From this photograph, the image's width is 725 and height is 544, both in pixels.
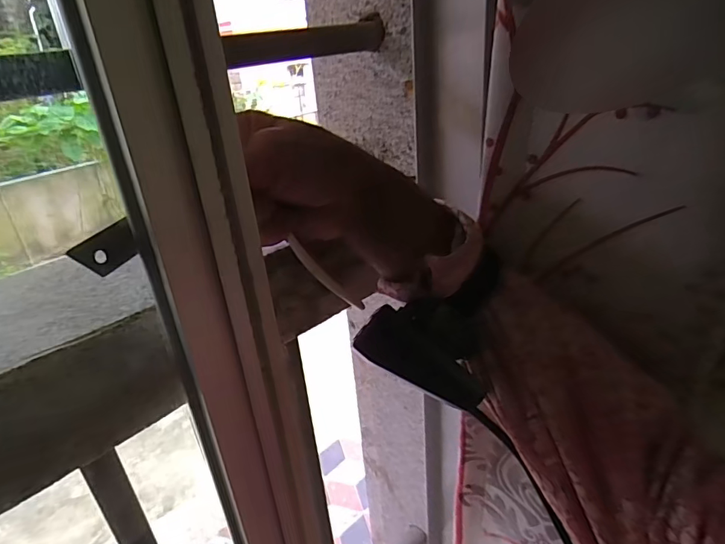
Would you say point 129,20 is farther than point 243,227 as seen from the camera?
No

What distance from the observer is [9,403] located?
190 millimetres

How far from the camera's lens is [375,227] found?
0.276 m

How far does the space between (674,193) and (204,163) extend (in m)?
0.211

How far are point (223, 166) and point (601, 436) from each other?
0.226 m

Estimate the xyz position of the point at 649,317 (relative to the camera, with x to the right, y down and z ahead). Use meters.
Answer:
(0.149, 0.024, 0.258)

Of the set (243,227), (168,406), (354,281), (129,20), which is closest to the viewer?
(129,20)

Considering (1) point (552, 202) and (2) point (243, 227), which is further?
(1) point (552, 202)

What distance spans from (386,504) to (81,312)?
53.5cm

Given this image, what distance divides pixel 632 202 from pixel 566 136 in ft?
0.149

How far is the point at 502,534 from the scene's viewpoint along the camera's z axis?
0.396m

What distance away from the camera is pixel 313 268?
29.2 cm

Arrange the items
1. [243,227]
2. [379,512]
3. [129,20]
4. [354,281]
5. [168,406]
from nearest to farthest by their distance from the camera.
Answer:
[129,20], [243,227], [168,406], [354,281], [379,512]

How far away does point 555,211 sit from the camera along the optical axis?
26.6 cm

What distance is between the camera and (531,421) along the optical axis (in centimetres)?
25.0

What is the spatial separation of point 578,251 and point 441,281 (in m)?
0.083

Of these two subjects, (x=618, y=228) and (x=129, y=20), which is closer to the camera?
(x=129, y=20)

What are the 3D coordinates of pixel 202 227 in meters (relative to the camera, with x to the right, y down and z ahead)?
(-0.069, -0.019, 0.193)

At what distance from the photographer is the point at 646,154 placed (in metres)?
0.227

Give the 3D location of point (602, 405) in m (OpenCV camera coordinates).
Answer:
(0.122, 0.069, 0.250)

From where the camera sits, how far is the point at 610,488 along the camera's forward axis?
0.242 meters

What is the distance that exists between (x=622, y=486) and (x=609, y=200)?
14.1 centimetres

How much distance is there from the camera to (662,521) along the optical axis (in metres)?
0.229
